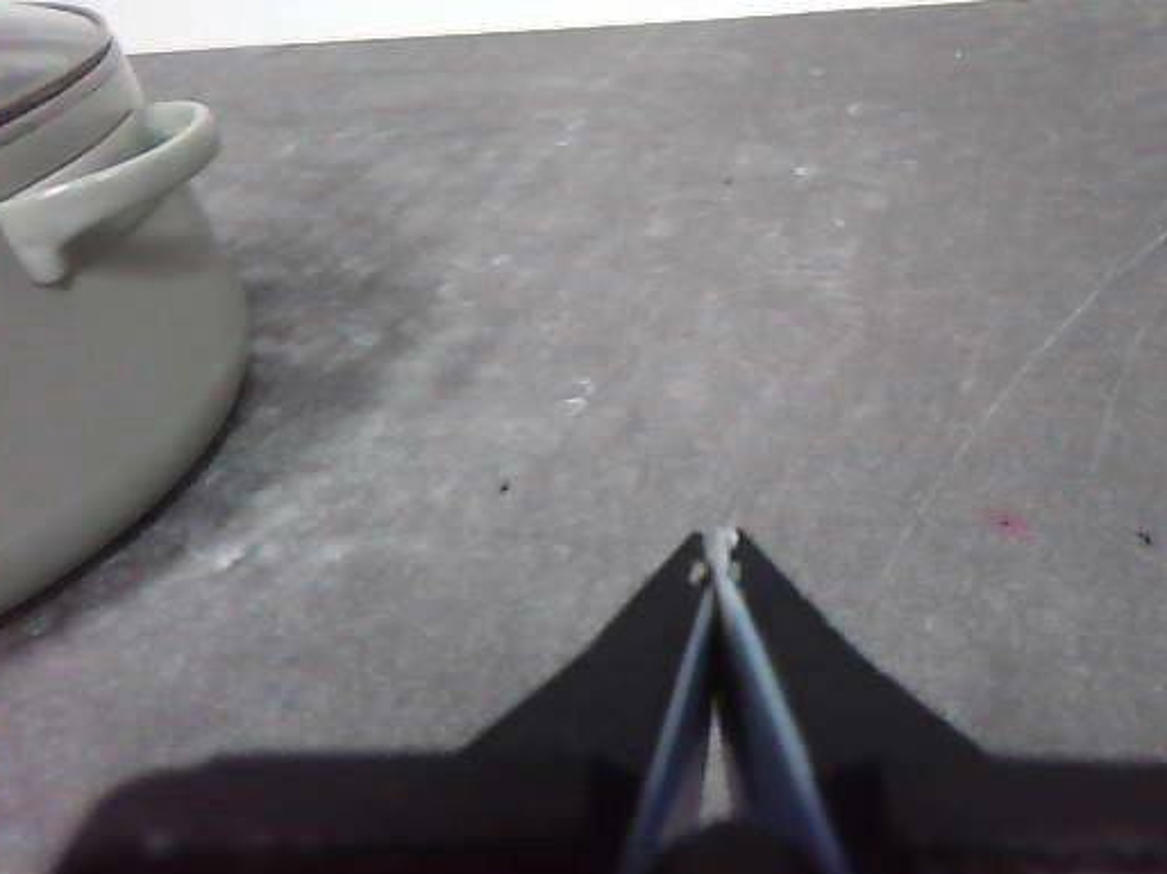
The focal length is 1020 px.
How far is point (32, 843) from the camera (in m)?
0.246
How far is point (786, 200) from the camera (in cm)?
49.0
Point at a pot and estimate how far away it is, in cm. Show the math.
Location: (112, 305)
Opposite edges: (110, 35), (110, 539)
Size in the image = 539 − 35 = 504 px
True size ≈ 15.8 cm
Depth = focal length × true size ÷ size in the image = 1020 × 15.8 ÷ 504 = 32.0 cm
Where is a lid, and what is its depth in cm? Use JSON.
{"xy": [46, 35], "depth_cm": 36.0}
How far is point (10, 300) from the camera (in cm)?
27.3
